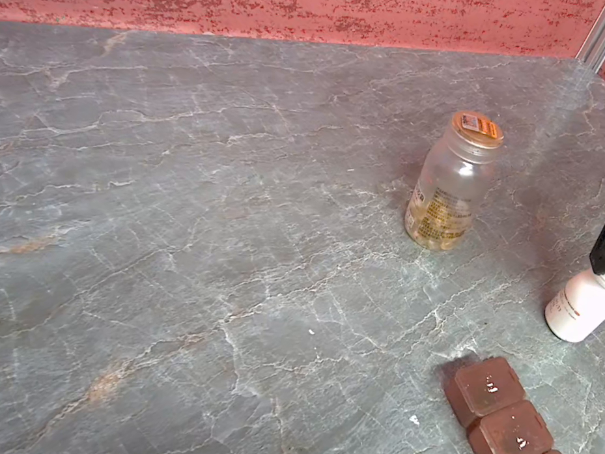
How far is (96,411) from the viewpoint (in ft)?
0.78

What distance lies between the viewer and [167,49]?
469mm

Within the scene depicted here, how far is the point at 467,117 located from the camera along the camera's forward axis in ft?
0.95

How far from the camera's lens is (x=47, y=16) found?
1.609 feet

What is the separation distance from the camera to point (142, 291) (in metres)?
0.29

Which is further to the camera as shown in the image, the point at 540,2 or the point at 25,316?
the point at 540,2

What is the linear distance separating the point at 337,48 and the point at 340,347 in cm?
37.7

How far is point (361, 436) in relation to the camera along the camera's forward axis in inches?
9.27

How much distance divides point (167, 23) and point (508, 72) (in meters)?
0.43

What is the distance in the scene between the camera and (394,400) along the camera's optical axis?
9.88 inches

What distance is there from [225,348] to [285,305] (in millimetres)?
44

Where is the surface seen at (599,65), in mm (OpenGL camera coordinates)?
(527, 271, -702)

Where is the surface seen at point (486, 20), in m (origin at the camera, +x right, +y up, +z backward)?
(0.269, 0.281, -0.614)

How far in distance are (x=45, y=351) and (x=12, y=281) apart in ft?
0.16

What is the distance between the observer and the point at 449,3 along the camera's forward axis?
0.58m

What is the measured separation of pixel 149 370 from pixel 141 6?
379 mm

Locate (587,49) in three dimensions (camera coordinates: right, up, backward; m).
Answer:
(0.500, 0.293, -0.701)

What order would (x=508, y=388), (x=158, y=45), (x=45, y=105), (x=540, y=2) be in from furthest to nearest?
(x=540, y=2), (x=158, y=45), (x=45, y=105), (x=508, y=388)

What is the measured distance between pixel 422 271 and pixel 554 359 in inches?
4.45

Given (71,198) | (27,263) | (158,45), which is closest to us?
(27,263)

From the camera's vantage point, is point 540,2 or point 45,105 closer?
point 45,105

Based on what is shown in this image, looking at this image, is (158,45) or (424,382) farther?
(158,45)

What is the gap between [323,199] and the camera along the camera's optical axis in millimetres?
360
